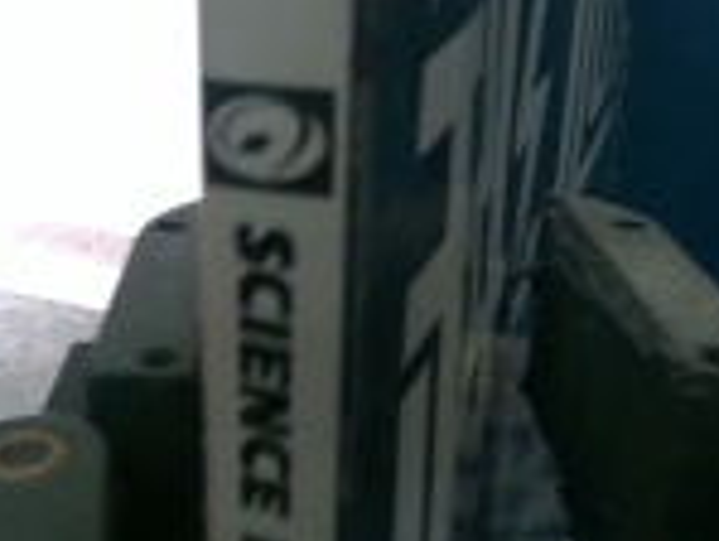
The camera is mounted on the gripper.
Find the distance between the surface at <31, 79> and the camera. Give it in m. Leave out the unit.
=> 1.733
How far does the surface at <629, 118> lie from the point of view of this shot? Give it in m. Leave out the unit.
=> 0.235
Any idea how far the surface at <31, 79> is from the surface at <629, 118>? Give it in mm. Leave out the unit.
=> 1645
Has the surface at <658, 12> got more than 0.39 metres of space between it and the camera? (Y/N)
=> N.
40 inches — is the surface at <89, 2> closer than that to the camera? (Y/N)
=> N.
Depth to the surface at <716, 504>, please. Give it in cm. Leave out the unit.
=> 7.7
